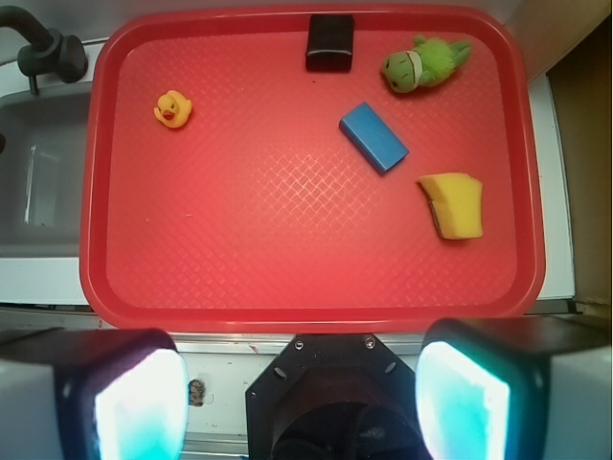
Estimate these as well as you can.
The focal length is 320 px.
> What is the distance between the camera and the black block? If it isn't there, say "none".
27.8 centimetres
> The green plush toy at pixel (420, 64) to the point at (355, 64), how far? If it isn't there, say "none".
6.5 centimetres
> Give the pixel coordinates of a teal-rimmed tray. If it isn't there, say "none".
none
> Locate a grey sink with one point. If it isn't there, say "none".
(37, 192)
